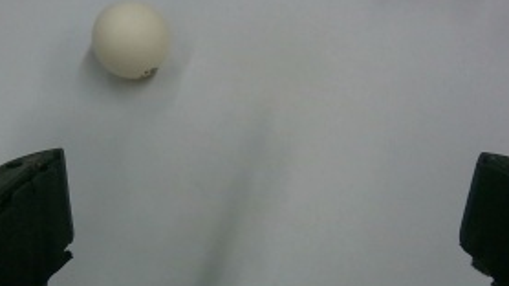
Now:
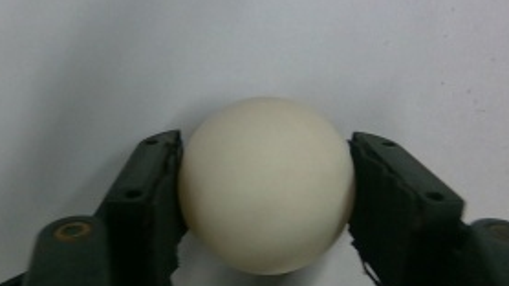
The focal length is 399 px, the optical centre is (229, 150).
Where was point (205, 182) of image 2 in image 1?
[103, 29]
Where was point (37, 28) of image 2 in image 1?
[29, 15]
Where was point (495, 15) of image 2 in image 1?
out of view
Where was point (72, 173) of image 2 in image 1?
[52, 72]
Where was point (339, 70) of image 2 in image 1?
[170, 7]
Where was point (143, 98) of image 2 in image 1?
[81, 34]
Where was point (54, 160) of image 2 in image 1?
[42, 68]
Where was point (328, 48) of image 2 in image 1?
[163, 0]
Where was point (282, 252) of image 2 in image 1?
[135, 43]
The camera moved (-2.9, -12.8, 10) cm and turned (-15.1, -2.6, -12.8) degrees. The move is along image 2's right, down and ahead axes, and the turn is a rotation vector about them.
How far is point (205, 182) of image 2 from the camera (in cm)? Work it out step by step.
In image 1: (103, 29)
Lens distortion: small
Without the rotation = (103, 29) rotated by (15.1, 2.6, 12.8) degrees = (153, -123)
Disparity in y = -123 − 182 = -305 px
Pixels from centre = -123 − 150 = -273 px
Depth = (focal length × move down − pixels from centre × move ahead) ÷ disparity = (399 × (-12.8) − (-273) × 10) ÷ (-305) = (-5107.2 − (-2730)) ÷ (-305) = -2377.2 ÷ (-305) = 7.8 cm
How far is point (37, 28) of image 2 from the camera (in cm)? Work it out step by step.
In image 1: (29, 15)
Lens distortion: small
Without the rotation = (29, 15) rotated by (15.1, 2.6, 12.8) degrees = (74, -159)
Disparity in y = -159 − 28 = -187 px
Pixels from centre = -159 − 150 = -309 px
Depth = (focal length × move down − pixels from centre × move ahead) ÷ disparity = (399 × (-12.8) − (-309) × 10) ÷ (-187) = (-5107.2 − (-3090)) ÷ (-187) = -2017.2 ÷ (-187) = 10.8 cm
